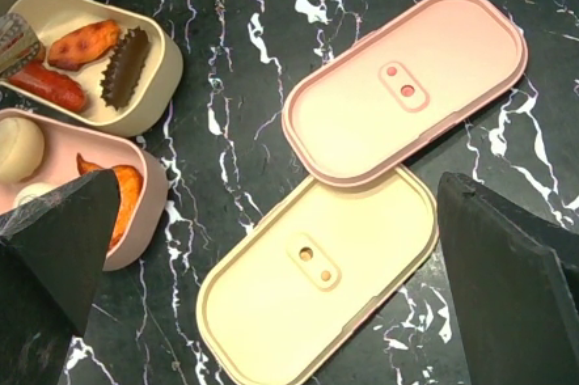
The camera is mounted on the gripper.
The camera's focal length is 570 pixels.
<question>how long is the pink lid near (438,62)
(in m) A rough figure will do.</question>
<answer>0.19 m</answer>
